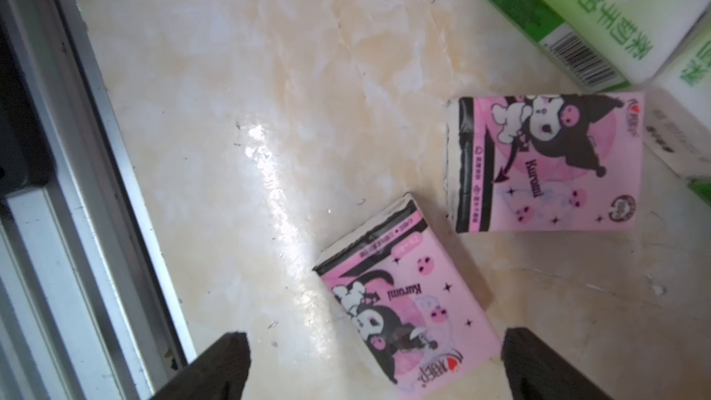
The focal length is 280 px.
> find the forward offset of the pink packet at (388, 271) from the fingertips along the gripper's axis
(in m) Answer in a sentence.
The approach depth from the fingertips to the pink packet at (388, 271) is about 0.03 m.
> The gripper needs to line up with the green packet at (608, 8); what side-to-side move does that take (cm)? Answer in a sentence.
Taken left-right from the claw, the green packet at (608, 8) is located 9 cm to the right.
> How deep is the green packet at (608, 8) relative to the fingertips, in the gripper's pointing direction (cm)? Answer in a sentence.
The green packet at (608, 8) lies ahead of the gripper tips, along the gripper axis, by 6 cm.
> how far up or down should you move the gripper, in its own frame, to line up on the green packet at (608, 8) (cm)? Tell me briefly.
The gripper should go 10 cm up.
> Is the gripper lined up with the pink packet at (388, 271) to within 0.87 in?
Yes.
